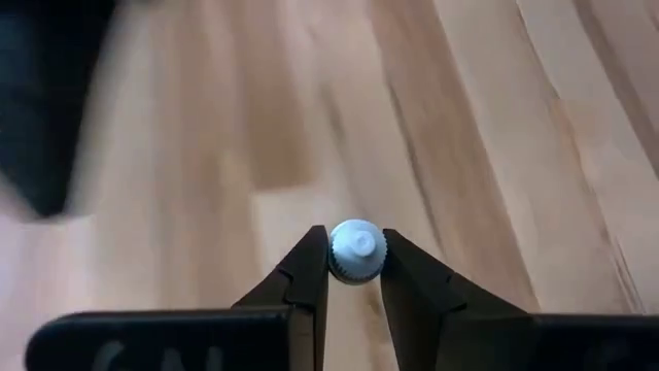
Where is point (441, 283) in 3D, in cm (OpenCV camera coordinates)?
(2.3, 2.0, 6.9)

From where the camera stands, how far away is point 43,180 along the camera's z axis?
0.313ft

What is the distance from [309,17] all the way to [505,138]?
5.55 inches

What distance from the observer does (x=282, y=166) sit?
18.5cm

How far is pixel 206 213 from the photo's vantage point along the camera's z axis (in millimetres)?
178

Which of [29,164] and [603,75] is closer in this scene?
[29,164]

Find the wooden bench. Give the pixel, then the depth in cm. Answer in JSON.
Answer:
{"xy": [494, 134], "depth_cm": 18.9}

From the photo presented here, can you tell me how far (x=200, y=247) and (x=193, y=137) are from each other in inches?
2.49

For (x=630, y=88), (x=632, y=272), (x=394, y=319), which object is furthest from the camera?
(x=630, y=88)

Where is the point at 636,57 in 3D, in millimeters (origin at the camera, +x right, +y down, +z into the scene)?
(187, -81, 203)

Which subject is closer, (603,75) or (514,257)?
(514,257)

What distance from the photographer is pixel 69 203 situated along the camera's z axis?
0.102 meters

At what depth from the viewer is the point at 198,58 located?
20.4cm

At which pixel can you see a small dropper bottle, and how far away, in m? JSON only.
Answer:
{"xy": [358, 250], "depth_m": 0.089}

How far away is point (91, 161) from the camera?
18.6 centimetres

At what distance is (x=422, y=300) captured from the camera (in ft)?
0.227

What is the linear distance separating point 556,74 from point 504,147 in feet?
0.202

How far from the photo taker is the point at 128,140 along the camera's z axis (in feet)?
0.622

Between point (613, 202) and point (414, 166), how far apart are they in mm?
108
